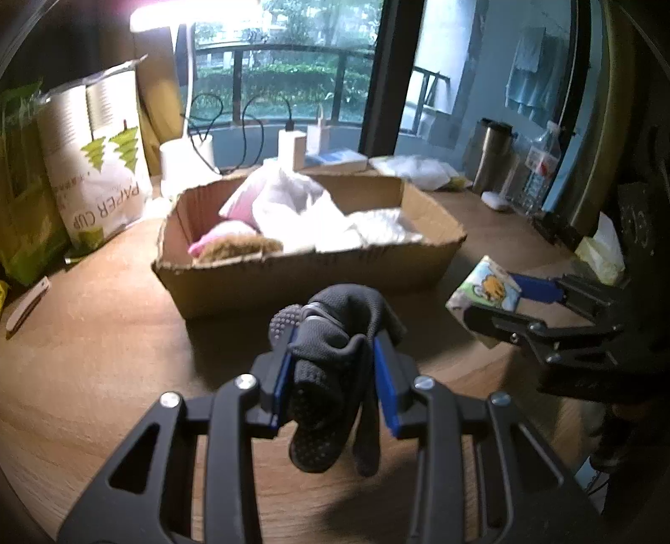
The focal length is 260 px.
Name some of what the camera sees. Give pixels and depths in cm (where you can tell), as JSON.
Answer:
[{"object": "bunched dark grey sock", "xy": [335, 369], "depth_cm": 9.4}, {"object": "pack", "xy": [486, 289], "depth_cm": 15.2}, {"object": "green packet", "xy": [19, 188]}]

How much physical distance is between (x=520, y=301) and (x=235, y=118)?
57.7 centimetres

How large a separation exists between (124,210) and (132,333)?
0.19m

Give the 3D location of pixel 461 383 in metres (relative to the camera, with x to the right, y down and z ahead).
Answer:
(0.106, 0.093, 0.182)

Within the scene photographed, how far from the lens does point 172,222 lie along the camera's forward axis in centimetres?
19.2

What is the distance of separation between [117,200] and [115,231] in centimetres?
4.3

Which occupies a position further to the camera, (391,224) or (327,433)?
(391,224)

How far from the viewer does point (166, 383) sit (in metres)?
0.15

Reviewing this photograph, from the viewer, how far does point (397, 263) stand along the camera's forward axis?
20.8cm

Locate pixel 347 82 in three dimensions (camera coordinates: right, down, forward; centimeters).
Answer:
(3.0, -43.7, 48.0)

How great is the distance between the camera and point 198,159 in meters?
0.34

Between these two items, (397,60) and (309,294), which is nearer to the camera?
(309,294)

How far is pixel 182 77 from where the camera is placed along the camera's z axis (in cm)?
27.3

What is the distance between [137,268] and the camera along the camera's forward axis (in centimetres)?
22.1

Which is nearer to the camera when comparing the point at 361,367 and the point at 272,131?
the point at 361,367

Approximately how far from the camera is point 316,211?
0.26 metres

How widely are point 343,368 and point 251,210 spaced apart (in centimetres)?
20.4

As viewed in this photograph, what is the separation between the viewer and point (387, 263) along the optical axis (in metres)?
0.20
